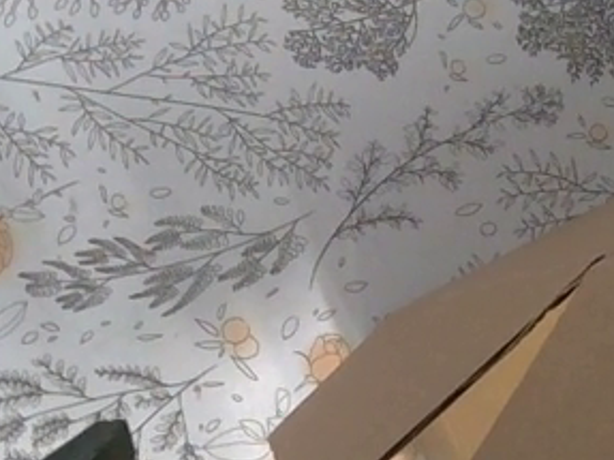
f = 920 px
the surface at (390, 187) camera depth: 14.7 inches
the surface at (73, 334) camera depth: 14.0 inches
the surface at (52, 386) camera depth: 13.9 inches
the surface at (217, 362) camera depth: 14.1 inches
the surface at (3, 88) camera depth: 14.4 inches
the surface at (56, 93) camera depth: 14.5 inches
